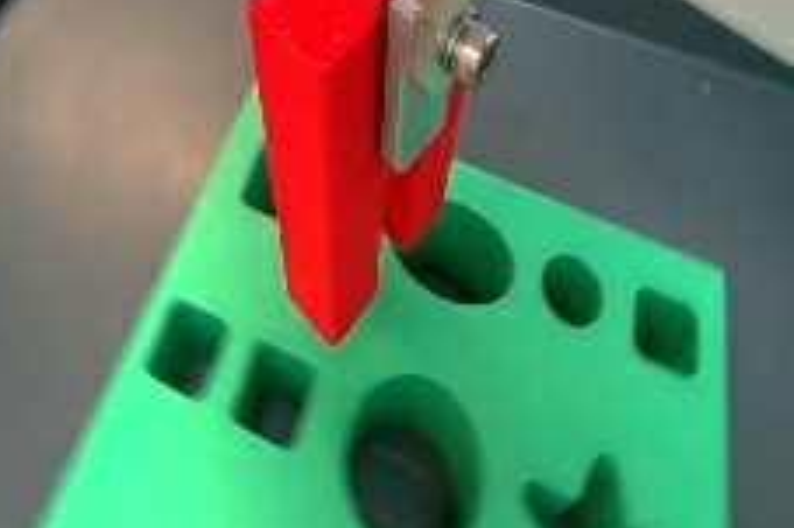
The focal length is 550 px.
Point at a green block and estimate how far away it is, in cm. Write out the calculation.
Location: (529, 396)
Edges: (117, 375), (725, 375)
Span in the image = 725 - 117 = 608 px
Physical span ~ 24.5 cm
Depth = focal length * physical span / span in the image = 550 * 24.5 / 608 = 22.2 cm
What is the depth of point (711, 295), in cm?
23.4
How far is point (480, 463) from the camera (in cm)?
20.5
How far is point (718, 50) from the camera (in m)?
0.353
